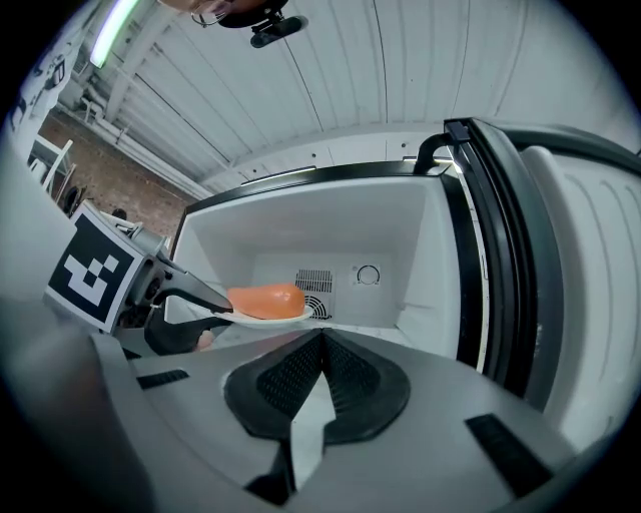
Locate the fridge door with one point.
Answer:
(561, 249)

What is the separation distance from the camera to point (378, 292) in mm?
281

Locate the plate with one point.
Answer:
[272,323]

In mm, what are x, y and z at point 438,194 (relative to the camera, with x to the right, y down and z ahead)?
(96, -49, 103)

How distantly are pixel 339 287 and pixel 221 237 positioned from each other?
0.262 metres

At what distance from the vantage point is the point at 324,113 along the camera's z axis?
127.6cm

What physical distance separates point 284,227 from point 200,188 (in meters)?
2.851

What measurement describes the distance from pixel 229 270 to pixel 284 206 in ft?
0.754

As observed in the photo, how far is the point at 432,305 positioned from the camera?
10.6cm

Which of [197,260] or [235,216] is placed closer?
[235,216]

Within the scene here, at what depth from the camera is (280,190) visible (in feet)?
0.503

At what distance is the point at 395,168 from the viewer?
0.391ft

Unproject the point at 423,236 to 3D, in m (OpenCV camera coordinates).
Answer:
(0.098, -0.017, 0.131)

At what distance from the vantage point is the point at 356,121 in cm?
133.4

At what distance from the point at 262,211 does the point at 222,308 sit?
0.128 meters

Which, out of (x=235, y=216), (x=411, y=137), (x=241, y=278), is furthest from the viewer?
(x=411, y=137)

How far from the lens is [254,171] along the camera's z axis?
2179mm

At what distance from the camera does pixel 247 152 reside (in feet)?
5.911

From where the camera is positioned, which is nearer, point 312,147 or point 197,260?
point 197,260
